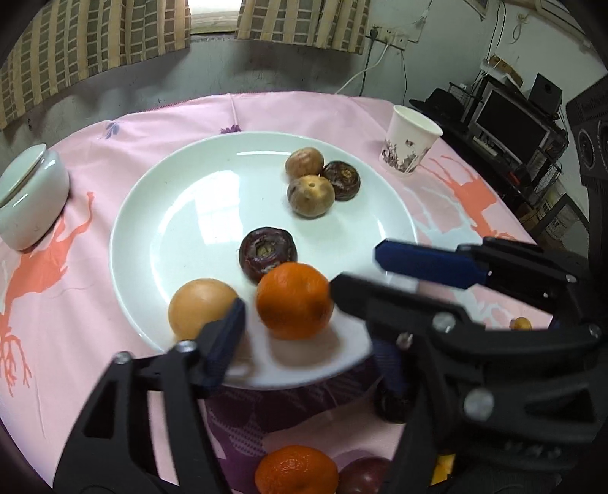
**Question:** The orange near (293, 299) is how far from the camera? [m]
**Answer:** I'd estimate 0.116m.

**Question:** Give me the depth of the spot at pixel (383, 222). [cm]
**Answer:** It's 21.4cm away.

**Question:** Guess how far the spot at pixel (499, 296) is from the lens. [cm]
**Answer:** About 19.3cm.

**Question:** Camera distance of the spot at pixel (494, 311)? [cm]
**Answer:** Roughly 18.2cm from the viewpoint.

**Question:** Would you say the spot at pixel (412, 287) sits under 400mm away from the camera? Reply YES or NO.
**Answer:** YES.

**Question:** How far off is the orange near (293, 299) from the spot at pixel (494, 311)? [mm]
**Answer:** About 227mm apart.

